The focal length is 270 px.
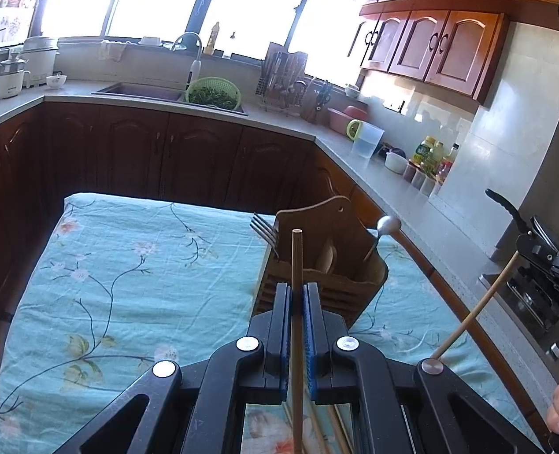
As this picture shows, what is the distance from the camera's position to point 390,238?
0.74m

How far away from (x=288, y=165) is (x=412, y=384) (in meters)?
1.45

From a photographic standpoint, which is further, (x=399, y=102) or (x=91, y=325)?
(x=399, y=102)

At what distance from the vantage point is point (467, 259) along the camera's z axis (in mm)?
626

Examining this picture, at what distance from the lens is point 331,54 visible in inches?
72.66

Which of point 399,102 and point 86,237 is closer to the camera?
point 86,237

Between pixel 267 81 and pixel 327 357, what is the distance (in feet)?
6.10

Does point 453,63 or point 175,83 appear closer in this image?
point 453,63

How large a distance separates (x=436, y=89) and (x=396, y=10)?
61.2 cm

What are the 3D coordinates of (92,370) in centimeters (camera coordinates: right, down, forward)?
(-22.2, 16.7, 23.2)

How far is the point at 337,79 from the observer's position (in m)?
1.90

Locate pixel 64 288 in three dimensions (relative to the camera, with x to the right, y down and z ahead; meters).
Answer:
(-0.313, 0.090, 0.300)

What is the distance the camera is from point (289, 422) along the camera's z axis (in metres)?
0.27

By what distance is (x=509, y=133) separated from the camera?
67.9 centimetres

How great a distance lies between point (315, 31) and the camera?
172.7 cm

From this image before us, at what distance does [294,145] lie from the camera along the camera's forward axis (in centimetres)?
139.7

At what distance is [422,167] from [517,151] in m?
0.59

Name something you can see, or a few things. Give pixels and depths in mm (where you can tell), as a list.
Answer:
- light blue floral cloth [116,295]: 334 mm
- wooden utensil holder [337,269]
- stove [534,299]
- wooden chopstick [297,260]
- green colander [213,94]: 1399 mm
- fork [264,229]
